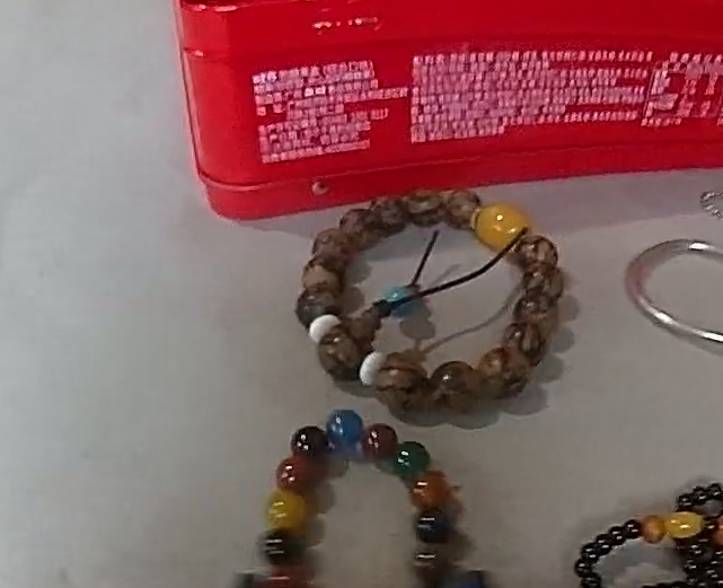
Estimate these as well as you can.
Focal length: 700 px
Q1. The surface at 206,420 and the surface at 543,146: which one is nearer to the camera?
A1. surface at 206,420

Q2. The surface at 717,166 and the surface at 411,514: which one is nearer to the camera?
A2. surface at 411,514

Q3. The surface at 64,572 and the surface at 49,10: which one is nearer to the camera?
A3. surface at 64,572

Q4. For the log: distance between the surface at 543,146 and the surface at 49,10? Give it in mm. A rough figure will do. Just the number.
A4. 323

Q5. the camera and the surface at 130,523 less than 100mm apart? Reply YES or NO.
A5. NO

Q6. Report the point-to-point distance between the surface at 206,420 and the surface at 64,572. Give it in mm. A rough figure will do. Just the number.
A6. 46

Q7. How far would I have to move to get from the surface at 130,523 to the surface at 717,166 in a straight line? Give it in mm. A rough figure will do. Just the number.
A7. 234

